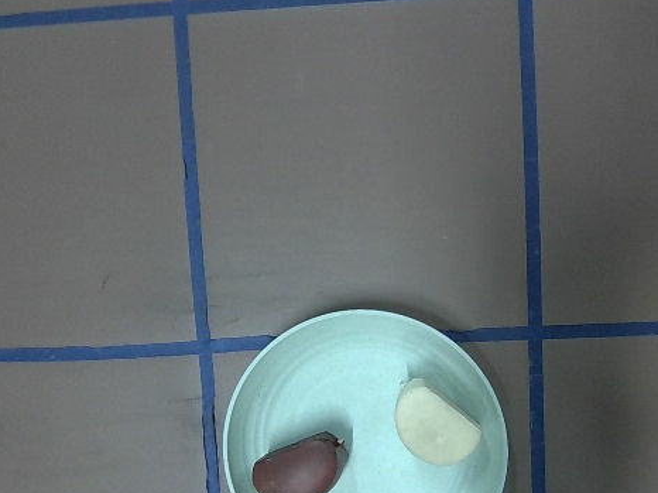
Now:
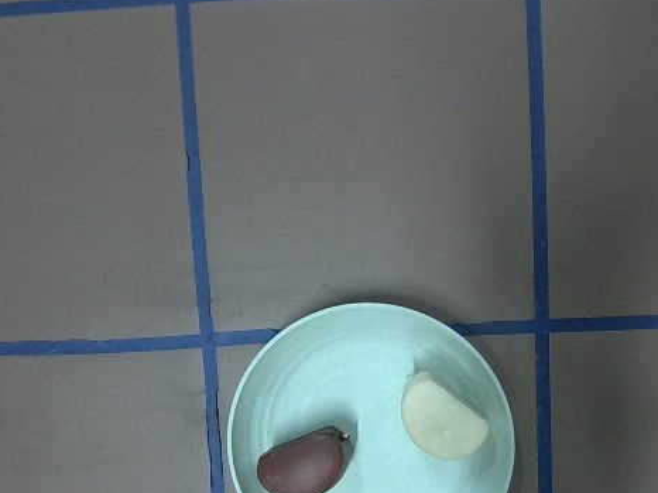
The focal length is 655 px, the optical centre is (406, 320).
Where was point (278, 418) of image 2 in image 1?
[274, 424]
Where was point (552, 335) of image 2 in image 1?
[546, 342]
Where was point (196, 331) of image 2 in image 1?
[193, 338]
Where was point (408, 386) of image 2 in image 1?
[402, 392]
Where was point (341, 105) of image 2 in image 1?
[336, 114]
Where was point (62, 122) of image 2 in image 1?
[62, 131]
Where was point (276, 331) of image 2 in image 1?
[271, 338]
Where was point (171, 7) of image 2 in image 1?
[169, 19]
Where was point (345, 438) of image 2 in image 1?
[339, 444]
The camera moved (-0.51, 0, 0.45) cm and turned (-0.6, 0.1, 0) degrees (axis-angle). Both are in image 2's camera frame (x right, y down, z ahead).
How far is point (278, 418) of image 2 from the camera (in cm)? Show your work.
In image 1: (274, 424)
Lens distortion: small
Corrected for the turn = (274, 424) rotated by (0.6, -0.1, 0) degrees = (273, 417)
Disparity in x = 273 − 278 = -5 px, too small to triangulate
Depth ≈ 48.4 cm
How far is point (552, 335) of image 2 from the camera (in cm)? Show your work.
In image 1: (546, 342)
Lens distortion: small
Corrected for the turn = (546, 342) rotated by (0.6, -0.1, 0) degrees = (545, 335)
Disparity in x = 545 − 552 = -7 px, too small to triangulate
Depth ≈ 47.3 cm
